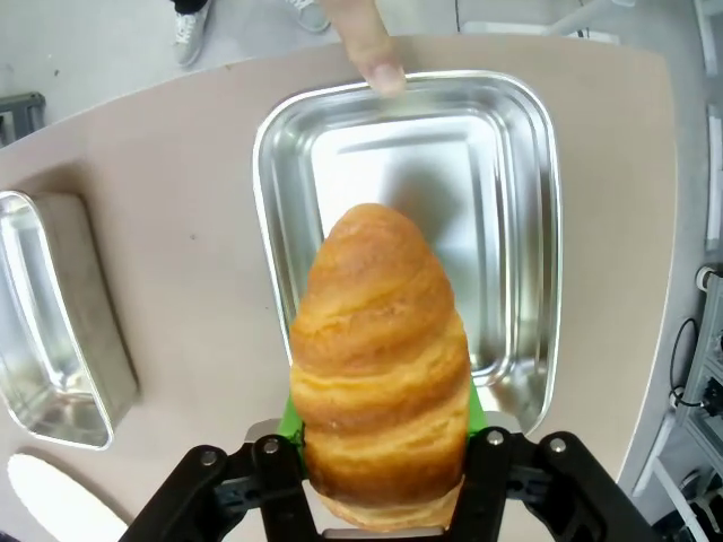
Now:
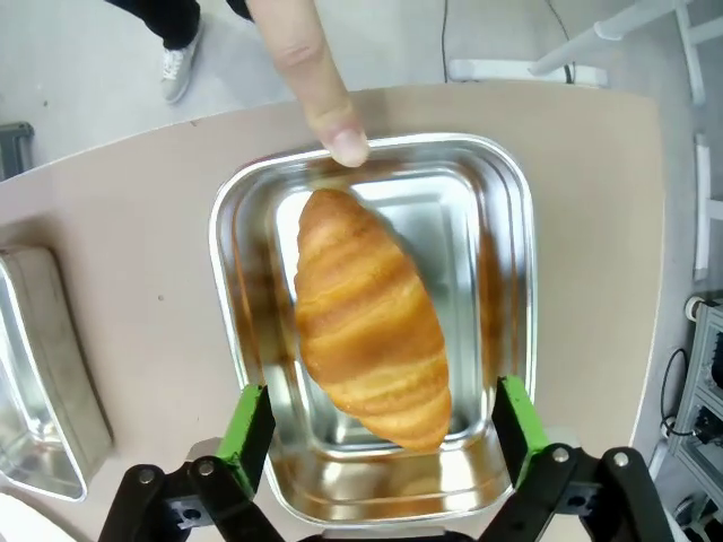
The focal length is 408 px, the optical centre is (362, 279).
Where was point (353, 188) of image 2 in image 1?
[385, 124]
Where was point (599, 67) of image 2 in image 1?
[612, 33]
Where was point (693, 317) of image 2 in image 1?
[704, 288]
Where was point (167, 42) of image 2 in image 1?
[179, 6]
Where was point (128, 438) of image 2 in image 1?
[154, 384]
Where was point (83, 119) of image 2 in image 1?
[94, 85]
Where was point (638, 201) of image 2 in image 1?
[654, 150]
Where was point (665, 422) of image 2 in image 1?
[674, 392]
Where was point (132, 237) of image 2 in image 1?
[165, 179]
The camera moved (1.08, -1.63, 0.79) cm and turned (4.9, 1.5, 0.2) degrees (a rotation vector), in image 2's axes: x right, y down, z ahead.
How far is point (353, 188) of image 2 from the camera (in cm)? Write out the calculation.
Same point in image 1: (385, 124)
Lens distortion: too large to triangulate
Estimated depth ≈ 19.9 cm
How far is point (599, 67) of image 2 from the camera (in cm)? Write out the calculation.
Same point in image 1: (612, 33)
Lens distortion: too large to triangulate
Estimated depth ≈ 91.1 cm
